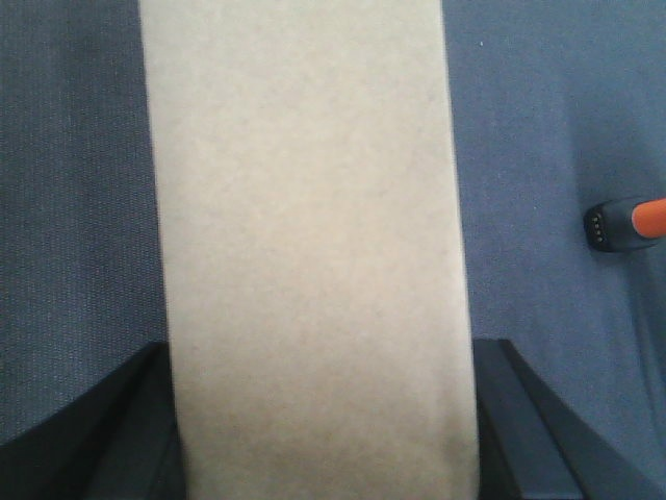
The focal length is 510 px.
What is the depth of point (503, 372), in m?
0.09
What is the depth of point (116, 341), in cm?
28.8
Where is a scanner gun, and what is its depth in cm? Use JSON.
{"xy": [625, 222], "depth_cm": 44.7}
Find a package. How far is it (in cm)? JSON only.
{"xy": [307, 229], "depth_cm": 7.9}
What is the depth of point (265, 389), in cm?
7.8
